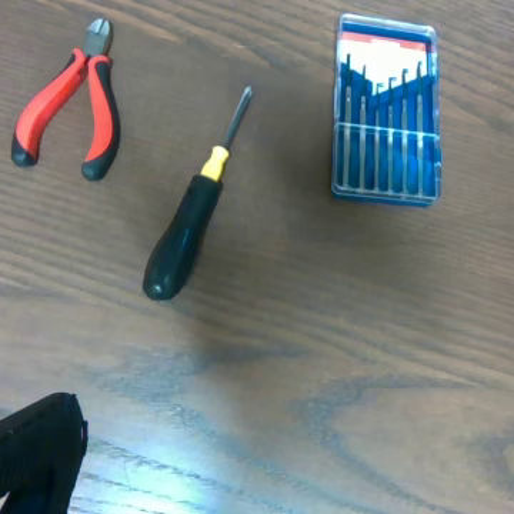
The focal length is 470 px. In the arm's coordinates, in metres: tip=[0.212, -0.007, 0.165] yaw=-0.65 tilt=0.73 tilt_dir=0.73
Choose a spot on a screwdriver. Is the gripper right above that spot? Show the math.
Screwdriver: at (173, 256)
Where the gripper would land: (257, 394)
Gap right in the image ~ -0.052 m
Gap up in the image ~ 0.075 m
Image right, in the arm's axes = (cos(yaw), sin(yaw)) = (cos(-0.65), sin(-0.65)) = (0.796, -0.605)
Image up, in the arm's axes = (-sin(yaw), cos(yaw)) = (0.605, 0.796)
Move = gap right * image right + gap up * image up = -0.052 * (0.796, -0.605) + 0.075 * (0.605, 0.796) = (0.004, 0.091) m
New position = tip + move = (0.212, -0.007) + (0.004, 0.091) = (0.216, 0.084) m
Length of the move = sqrt(0.004**2 + 0.091**2) = 0.091 m
Lined up (within 0.02 m)? 0.091 >= 0.02, so no
